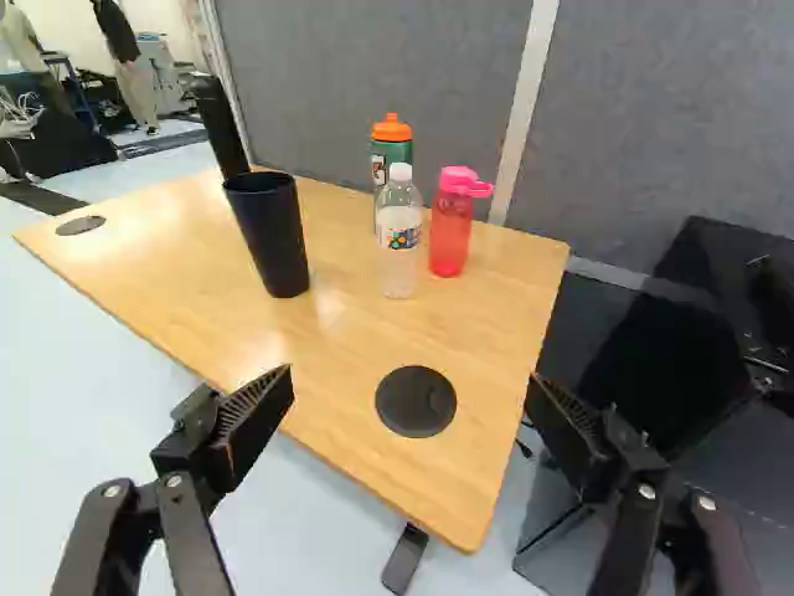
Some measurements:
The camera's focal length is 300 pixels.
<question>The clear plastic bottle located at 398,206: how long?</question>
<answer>0.190 m</answer>
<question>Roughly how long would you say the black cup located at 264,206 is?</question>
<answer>0.185 m</answer>
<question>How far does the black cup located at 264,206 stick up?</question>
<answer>0.164 m</answer>
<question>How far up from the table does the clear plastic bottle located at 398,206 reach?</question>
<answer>0.188 m</answer>
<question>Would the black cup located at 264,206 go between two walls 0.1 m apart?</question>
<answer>Yes</answer>
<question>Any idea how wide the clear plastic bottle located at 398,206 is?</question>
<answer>0.061 m</answer>
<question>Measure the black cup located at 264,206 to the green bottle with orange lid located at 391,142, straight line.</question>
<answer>0.249 m</answer>
